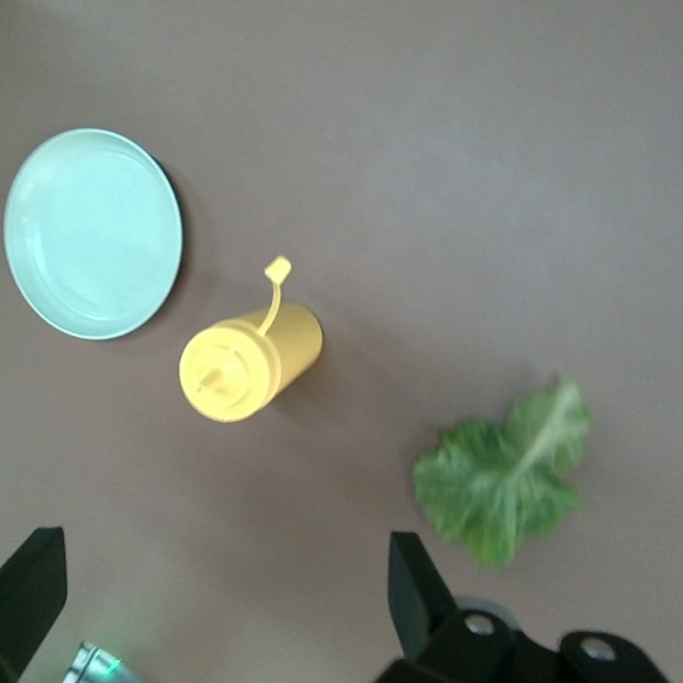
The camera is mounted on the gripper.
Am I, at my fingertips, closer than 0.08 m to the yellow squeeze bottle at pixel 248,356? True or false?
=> false
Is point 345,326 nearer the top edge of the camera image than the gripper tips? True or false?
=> True.
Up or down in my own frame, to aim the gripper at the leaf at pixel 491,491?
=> For pointing at the leaf at pixel 491,491, the required vertical shift in gripper coordinates is down.
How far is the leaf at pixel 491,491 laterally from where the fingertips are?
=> 19.7 cm right to line up with the leaf at pixel 491,491.
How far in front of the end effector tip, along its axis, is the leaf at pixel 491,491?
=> About 27.8 cm.
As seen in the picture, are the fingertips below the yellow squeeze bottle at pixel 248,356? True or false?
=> True.
